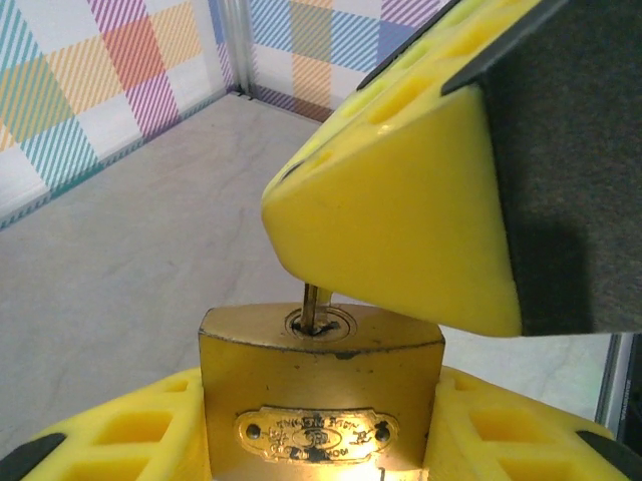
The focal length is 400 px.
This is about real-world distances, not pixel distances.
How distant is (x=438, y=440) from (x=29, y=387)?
45.6cm

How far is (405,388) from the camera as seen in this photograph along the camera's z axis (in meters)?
0.073

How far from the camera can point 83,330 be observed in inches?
16.79

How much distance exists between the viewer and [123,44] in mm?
599

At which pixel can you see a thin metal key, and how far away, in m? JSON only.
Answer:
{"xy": [312, 306], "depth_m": 0.077}

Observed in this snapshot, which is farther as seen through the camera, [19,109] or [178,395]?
[19,109]

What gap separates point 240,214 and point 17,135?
319 mm

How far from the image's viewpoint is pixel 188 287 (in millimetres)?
464

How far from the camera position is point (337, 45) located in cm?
67.2

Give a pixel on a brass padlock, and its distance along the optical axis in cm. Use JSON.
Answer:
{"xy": [321, 392], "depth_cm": 7.1}

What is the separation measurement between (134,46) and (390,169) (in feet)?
2.319

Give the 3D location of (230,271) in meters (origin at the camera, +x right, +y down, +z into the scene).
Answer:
(-0.103, 0.036, 0.480)

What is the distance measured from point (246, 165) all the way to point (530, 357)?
463 millimetres

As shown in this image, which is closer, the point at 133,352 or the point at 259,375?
the point at 259,375

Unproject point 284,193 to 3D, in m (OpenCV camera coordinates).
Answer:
(-0.005, -0.007, 0.061)

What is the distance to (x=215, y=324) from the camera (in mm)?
76

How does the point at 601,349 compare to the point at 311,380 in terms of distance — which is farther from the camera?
the point at 601,349

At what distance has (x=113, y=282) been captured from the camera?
47.0cm

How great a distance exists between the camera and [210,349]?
7.3 cm
